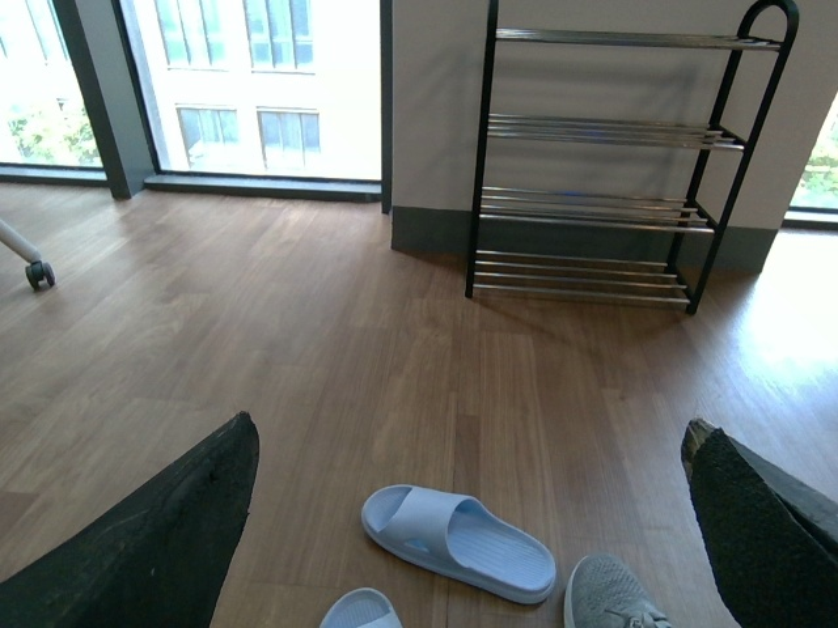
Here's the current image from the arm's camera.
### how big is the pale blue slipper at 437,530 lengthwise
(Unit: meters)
Around 0.237 meters long.

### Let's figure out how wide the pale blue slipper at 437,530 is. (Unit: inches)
Probably around 3.7 inches.

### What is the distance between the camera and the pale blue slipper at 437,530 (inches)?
23.6 inches from the camera.

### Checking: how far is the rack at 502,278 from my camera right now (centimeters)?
Looks like 121.4 centimeters.

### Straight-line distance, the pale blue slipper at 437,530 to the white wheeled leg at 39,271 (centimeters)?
Around 118.5 centimeters.

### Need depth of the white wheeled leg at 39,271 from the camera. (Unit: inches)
48.8 inches, roughly.

